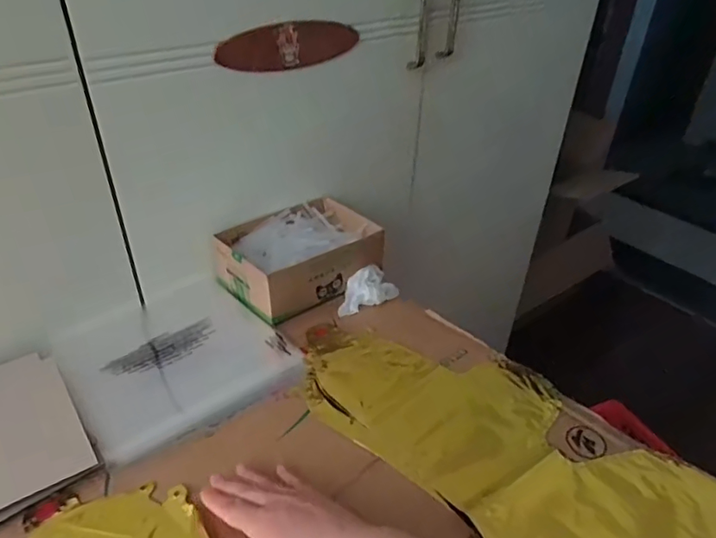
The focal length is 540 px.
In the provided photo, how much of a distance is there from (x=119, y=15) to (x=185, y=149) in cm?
17.6

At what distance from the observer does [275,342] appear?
611mm

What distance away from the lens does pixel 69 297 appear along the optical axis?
25.98 inches

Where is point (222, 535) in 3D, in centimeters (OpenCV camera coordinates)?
(-10.6, 21.0, 41.6)

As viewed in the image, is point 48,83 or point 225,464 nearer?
point 225,464

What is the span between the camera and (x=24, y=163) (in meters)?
0.63

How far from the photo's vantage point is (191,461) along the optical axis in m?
0.48

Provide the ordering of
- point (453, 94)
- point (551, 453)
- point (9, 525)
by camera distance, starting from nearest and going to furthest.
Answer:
point (9, 525), point (551, 453), point (453, 94)

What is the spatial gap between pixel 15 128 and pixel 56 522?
17.11 inches

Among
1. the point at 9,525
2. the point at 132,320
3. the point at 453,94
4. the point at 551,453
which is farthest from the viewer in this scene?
the point at 453,94

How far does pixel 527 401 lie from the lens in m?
0.55

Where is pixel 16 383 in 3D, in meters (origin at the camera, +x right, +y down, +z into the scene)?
(-0.383, 0.129, 0.606)

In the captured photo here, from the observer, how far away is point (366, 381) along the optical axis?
55.8 centimetres

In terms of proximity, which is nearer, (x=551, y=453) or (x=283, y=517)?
(x=283, y=517)

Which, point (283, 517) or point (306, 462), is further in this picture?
point (306, 462)

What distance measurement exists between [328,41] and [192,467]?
506 mm

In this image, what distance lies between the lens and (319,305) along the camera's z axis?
685mm

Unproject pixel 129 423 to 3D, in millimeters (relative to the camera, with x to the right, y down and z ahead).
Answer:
(-285, 194, 670)

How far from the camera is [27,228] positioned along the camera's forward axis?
63.5 cm

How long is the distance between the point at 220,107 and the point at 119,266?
24.3cm

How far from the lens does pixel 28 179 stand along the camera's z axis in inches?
25.00

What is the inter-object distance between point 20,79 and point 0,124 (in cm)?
5.6

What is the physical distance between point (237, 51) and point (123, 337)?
377 millimetres
